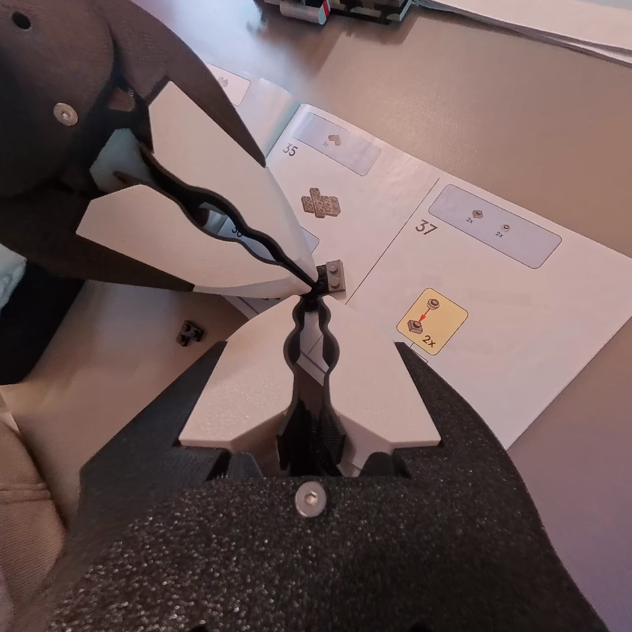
Query: Point (87, 237) or the open instruction booklet at (479, 307): which one is nearer the camera?
Result: Point (87, 237)
Query: I'm checking: the small lego assembly at (330, 278) further than 230 millimetres from the camera? (Y/N)
Result: N
Query: Order point (388, 226) and point (18, 589) by distance to the camera: which is closest?
Result: Point (388, 226)
Query: what is distance between the open instruction booklet at (479, 307) and the small lego assembly at (330, 278)
A rough figure will do.
Result: 73 millimetres
Query: Please estimate how far point (0, 168) lies from point (279, 235). A rough figure will do.
Result: 86 millimetres
Query: Depth estimate for point (0, 168), please. A rough figure will do.
Result: 78 millimetres
Query: Where along the depth axis is point (474, 31), counting from the camera? A rough figure will do.
Result: 135 millimetres
Query: Please report the distance between the lens and point (430, 46). A rough figure will do.
Result: 142 millimetres
